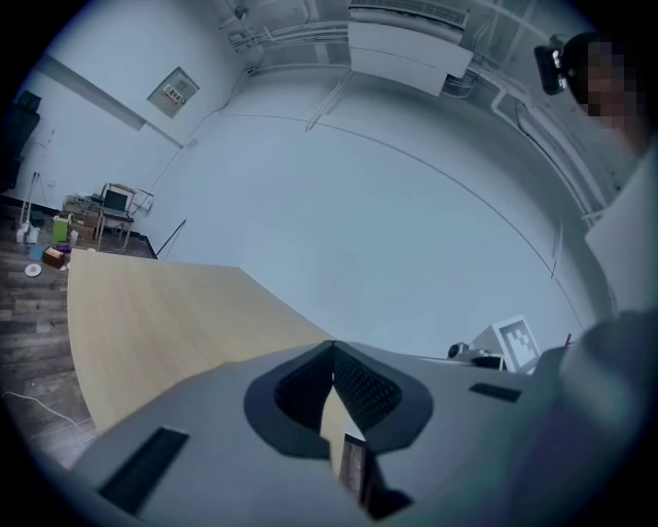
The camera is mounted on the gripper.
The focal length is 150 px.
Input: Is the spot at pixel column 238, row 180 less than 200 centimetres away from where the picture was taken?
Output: Yep
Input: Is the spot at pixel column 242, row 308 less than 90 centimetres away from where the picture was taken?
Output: Yep
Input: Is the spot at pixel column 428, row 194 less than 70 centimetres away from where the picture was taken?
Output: Nope
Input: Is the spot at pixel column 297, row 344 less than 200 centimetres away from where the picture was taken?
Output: Yep
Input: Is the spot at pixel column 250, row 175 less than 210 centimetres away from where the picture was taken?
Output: Yep
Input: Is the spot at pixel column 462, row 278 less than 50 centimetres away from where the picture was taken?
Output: Nope
